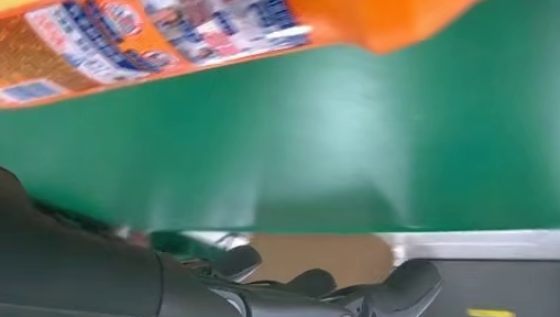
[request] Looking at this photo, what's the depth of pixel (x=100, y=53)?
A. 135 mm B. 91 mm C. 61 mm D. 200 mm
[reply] D. 200 mm
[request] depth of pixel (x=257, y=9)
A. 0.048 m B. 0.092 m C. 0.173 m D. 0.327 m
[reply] C. 0.173 m
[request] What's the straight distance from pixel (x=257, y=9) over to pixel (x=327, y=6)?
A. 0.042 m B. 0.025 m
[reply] B. 0.025 m
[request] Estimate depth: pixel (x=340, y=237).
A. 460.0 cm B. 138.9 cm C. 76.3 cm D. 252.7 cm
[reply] C. 76.3 cm
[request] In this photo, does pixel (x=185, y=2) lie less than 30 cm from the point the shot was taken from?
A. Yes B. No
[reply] A. Yes
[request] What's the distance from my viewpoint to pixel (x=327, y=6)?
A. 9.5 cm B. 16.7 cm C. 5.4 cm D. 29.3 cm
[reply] B. 16.7 cm
